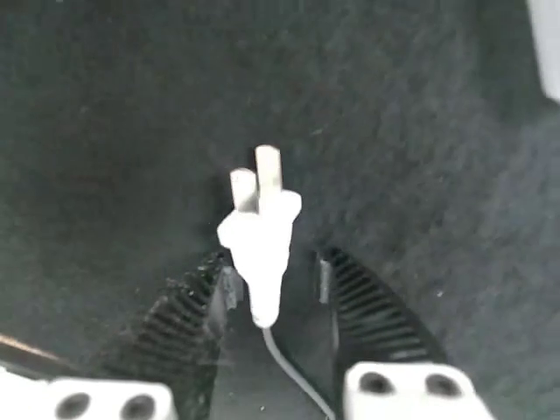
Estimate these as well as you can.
**Question:** distance camera pixel <530, 344>
**Answer:** 13.3 centimetres.

**Question:** How much distance separates the camera from the white plug located at <260, 229>?
**Answer:** 10.6 centimetres.

**Question:** Check whether the thin lead located at <285, 367> lies at a greater depth than pixel <477, 171>.
**Answer:** Yes.

**Question:** Pixel <133, 73> is less than 4 centimetres from camera, true?
**Answer:** No.

**Question:** Could you estimate how far pixel <330, 169> is from the camera?
**Answer:** 10.7 centimetres.

**Question:** Pixel <414, 27>: less than 4 centimetres from camera?
**Answer:** No.

